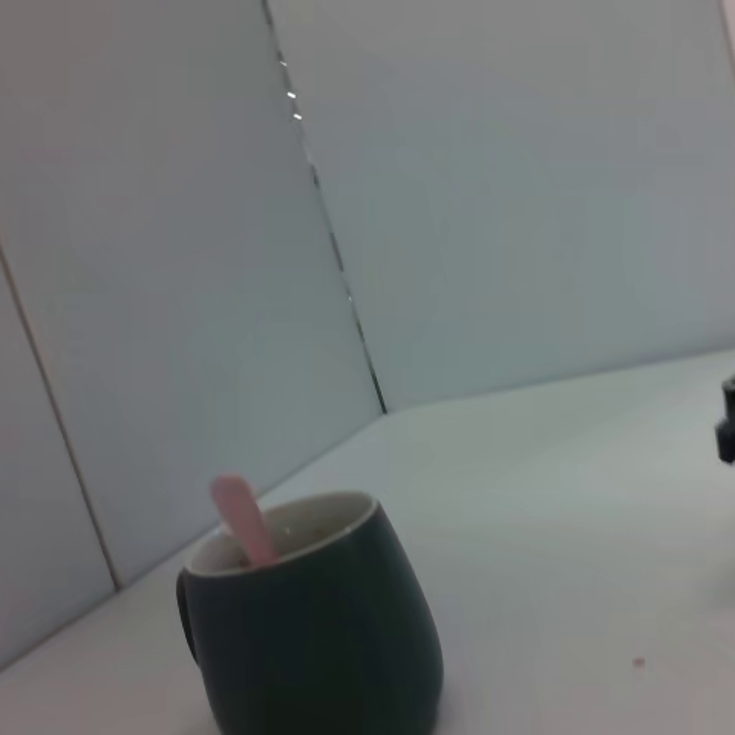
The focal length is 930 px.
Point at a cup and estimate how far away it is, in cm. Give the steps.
Position in the image: (317, 642)
Edge pixels: (199, 666), (423, 599)
Span in pixels = sqrt((423 - 199)**2 + (666 - 599)**2) = 234 px
Actual span ~ 8.7 cm
Distance from the camera = focal length * actual span / span in pixels = 930 * 8.7 / 234 = 34.6 cm
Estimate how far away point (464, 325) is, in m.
0.93
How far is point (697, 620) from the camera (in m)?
0.38
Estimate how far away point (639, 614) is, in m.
0.40
